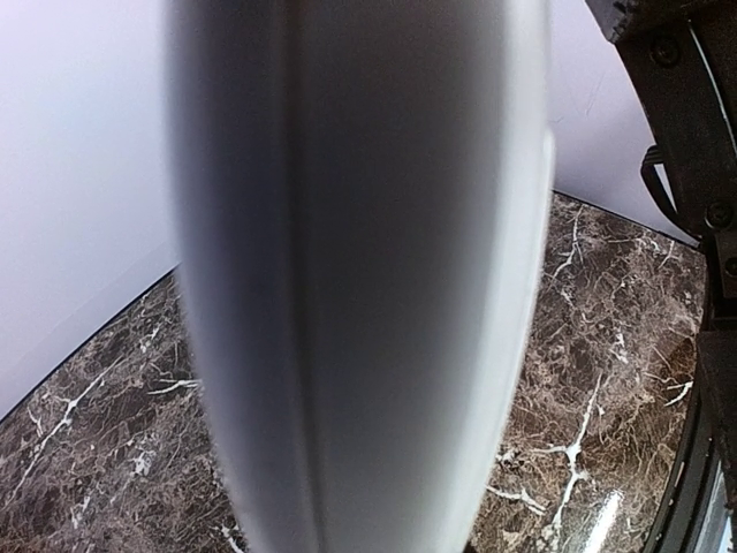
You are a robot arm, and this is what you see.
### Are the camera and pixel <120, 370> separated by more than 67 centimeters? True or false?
false

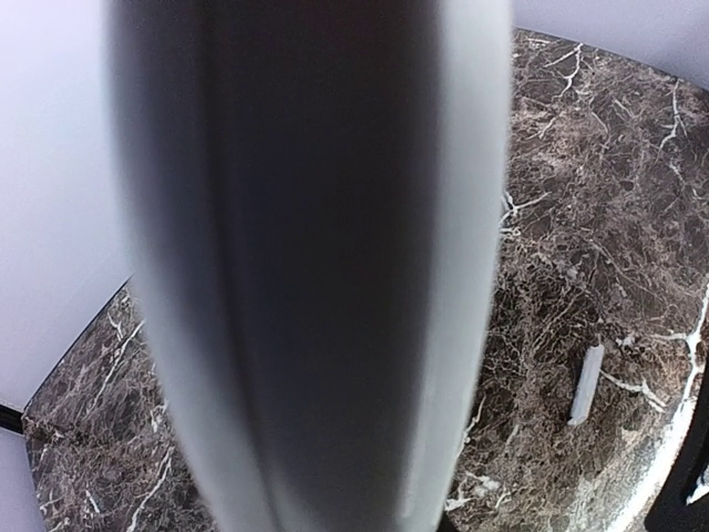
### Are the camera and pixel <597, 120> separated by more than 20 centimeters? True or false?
true

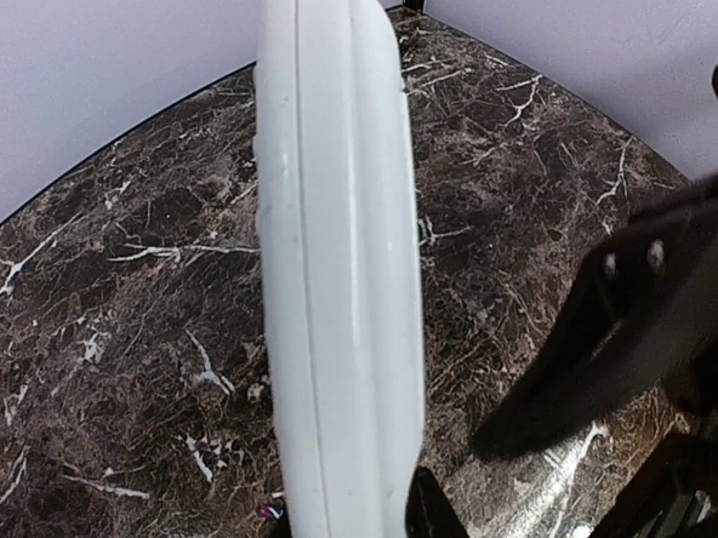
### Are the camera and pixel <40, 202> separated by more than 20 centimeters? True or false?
true

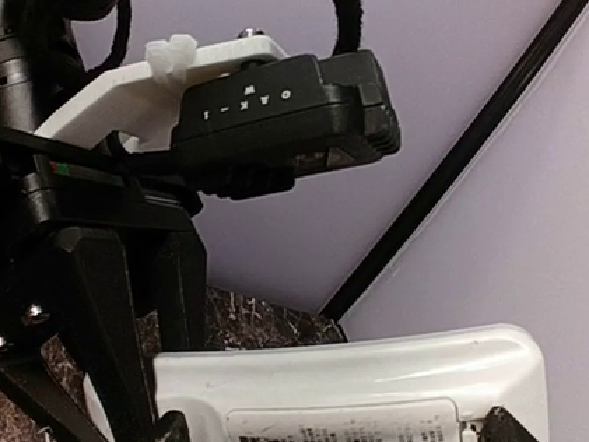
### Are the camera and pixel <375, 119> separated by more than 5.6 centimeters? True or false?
true

